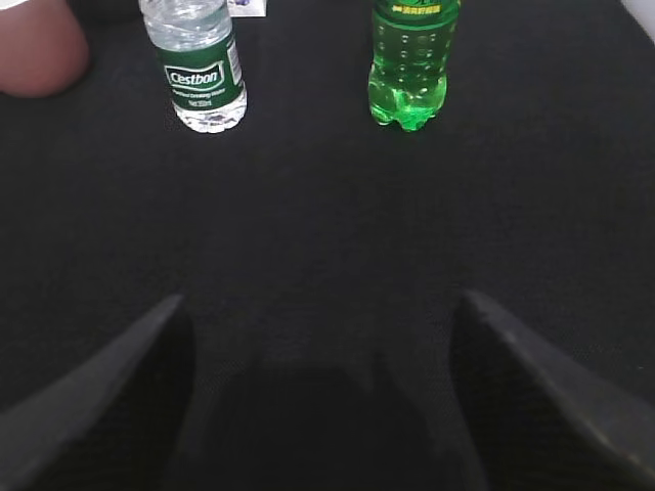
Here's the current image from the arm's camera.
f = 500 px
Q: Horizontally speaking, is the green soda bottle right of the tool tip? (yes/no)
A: Yes
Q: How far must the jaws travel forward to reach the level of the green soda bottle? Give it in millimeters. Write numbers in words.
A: Two hundred forty-five millimetres
